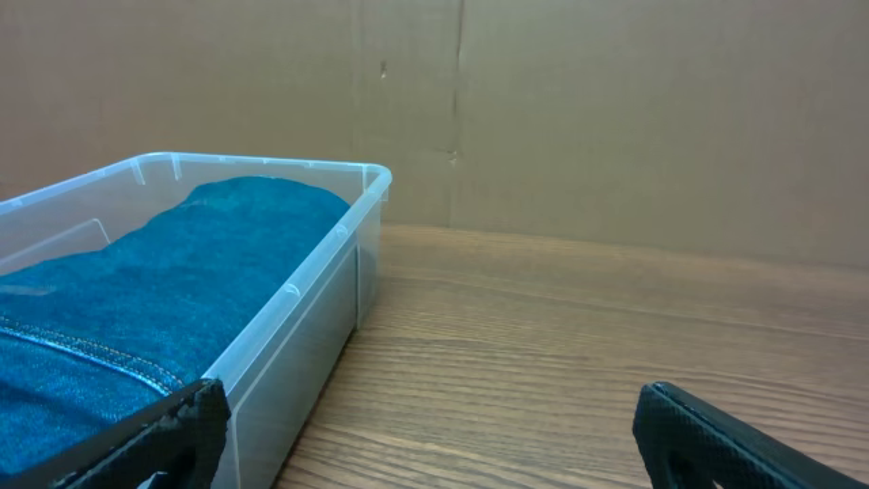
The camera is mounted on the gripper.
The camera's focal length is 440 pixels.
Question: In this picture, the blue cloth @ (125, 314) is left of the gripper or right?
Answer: left

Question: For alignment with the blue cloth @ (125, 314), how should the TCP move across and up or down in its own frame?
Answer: left 16.2 cm, down 5.9 cm

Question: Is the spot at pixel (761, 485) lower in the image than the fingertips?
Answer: yes

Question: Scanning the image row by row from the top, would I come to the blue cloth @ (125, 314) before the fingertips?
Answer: yes

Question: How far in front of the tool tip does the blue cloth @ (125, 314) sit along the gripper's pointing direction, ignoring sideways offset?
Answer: 12.2 cm

